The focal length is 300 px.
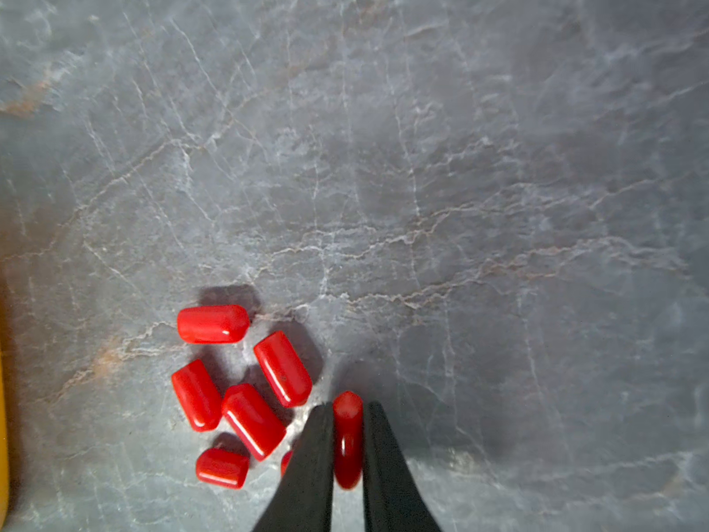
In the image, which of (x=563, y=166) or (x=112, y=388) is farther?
(x=112, y=388)

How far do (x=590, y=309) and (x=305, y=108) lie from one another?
0.10 metres

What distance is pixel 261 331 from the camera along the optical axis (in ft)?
0.35

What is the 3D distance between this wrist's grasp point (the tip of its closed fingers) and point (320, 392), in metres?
0.01

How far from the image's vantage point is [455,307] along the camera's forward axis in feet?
0.31

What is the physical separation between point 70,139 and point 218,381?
0.10 m

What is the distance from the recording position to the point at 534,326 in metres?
0.09

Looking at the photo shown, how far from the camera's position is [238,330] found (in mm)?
97

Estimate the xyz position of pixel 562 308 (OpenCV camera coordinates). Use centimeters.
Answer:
(6.1, 1.1, 9.0)

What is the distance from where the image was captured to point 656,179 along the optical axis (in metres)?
0.08

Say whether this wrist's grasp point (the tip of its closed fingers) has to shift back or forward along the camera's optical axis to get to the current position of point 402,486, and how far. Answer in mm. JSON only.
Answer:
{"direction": "back", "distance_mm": 32}

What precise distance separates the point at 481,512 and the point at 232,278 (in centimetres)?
11.1

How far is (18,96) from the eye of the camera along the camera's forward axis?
0.11 metres

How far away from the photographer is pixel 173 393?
114 millimetres

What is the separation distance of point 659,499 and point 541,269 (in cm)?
7.2

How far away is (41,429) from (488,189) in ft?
0.66

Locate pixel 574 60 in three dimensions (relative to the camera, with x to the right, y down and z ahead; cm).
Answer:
(6.1, -5.3, 8.2)

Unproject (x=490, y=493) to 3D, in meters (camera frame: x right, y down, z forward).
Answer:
(0.044, 0.068, 0.099)

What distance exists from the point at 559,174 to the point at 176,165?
0.406 ft

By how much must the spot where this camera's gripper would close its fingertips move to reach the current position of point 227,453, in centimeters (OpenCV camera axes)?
(-4.5, 1.6, 1.3)

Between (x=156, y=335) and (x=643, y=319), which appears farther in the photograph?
(x=156, y=335)

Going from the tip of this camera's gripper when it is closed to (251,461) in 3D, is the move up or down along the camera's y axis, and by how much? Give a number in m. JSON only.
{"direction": "down", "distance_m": 0.020}

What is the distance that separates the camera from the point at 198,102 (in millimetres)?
100

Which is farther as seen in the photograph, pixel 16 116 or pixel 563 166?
pixel 16 116

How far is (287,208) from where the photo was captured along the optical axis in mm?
99
